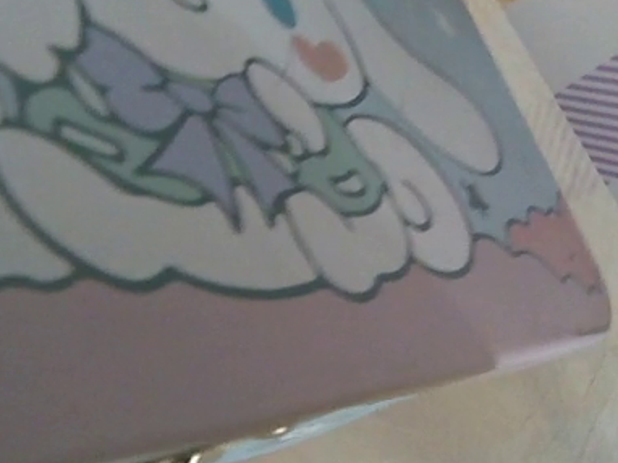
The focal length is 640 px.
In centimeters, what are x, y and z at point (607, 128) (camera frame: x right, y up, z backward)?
(24.7, 8.4, -54.5)

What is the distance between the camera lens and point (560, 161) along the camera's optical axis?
0.433 m

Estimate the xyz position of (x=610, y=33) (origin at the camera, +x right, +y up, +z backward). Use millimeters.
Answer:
(243, 159, -536)

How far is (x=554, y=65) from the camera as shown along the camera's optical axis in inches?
22.18

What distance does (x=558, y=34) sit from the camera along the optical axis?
558mm

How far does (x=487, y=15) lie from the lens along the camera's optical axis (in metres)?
0.477

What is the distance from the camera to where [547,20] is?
0.562m

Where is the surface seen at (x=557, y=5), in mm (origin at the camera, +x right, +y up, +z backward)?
(207, 188, -557)

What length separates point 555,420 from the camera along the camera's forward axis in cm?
24.5

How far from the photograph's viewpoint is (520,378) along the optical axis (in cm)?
24.1

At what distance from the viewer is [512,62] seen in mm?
463

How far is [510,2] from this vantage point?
1.896 feet
